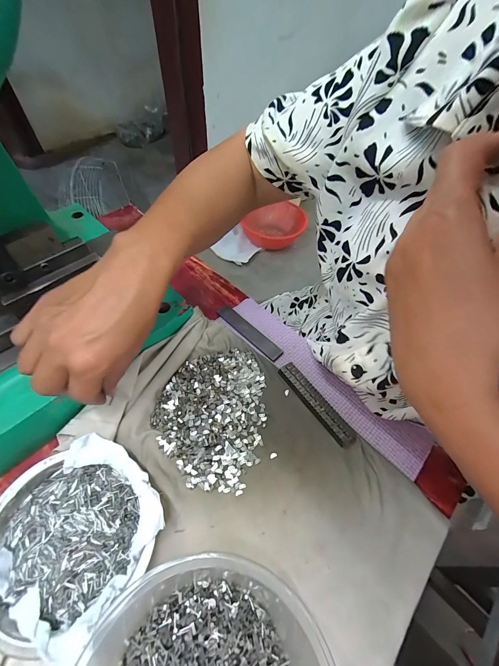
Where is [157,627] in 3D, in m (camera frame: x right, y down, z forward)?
(-0.060, 0.192, 0.185)

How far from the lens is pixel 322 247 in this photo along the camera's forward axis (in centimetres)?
30.5

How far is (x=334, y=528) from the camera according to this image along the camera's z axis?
24.1 cm

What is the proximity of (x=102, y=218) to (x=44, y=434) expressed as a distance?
1.173 ft

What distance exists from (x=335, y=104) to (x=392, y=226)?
0.376 ft

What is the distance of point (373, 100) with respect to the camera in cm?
20.7

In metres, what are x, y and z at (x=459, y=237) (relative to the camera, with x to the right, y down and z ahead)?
(0.097, -0.044, 0.131)

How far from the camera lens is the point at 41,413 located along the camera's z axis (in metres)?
0.243

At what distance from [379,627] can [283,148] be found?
0.399 meters

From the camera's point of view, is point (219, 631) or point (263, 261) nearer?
point (219, 631)

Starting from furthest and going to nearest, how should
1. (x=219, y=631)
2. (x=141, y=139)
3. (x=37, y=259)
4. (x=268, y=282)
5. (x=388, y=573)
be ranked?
(x=141, y=139) → (x=268, y=282) → (x=37, y=259) → (x=388, y=573) → (x=219, y=631)

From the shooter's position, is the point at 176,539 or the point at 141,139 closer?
the point at 176,539

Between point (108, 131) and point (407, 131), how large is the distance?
2.616 metres

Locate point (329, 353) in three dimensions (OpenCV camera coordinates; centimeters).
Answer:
(7.8, 2.0, 27.4)

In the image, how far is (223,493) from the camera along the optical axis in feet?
0.822

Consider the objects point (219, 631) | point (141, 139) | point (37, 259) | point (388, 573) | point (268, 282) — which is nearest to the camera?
point (219, 631)

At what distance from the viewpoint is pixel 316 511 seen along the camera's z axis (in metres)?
0.247

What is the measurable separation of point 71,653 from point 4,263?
0.276 m

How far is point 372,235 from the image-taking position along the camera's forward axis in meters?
0.245

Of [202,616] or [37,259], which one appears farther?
[37,259]

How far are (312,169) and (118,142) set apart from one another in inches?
105.83

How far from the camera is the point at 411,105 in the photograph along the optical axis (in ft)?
0.659

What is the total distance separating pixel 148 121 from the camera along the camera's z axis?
2.186 m
